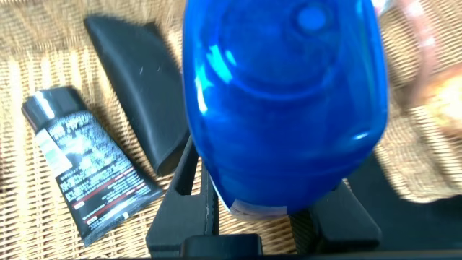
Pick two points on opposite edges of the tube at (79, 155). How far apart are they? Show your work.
True span ≈ 13.3 cm
Endpoints: (36, 92), (124, 219)
Apparent span = √((124 - 36)² + (219 - 92)²) = 155 px
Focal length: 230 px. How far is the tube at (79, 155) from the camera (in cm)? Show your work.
Distance = focal length × true span / apparent span = 230 × 13.3 / 155 = 19.7 cm
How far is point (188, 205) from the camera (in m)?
0.078
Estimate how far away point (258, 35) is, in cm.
5.1
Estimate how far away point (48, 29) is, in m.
0.248
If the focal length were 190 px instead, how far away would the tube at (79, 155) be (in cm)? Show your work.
Distance = focal length × true span / apparent span = 190 × 13.3 / 155 = 16.3 cm
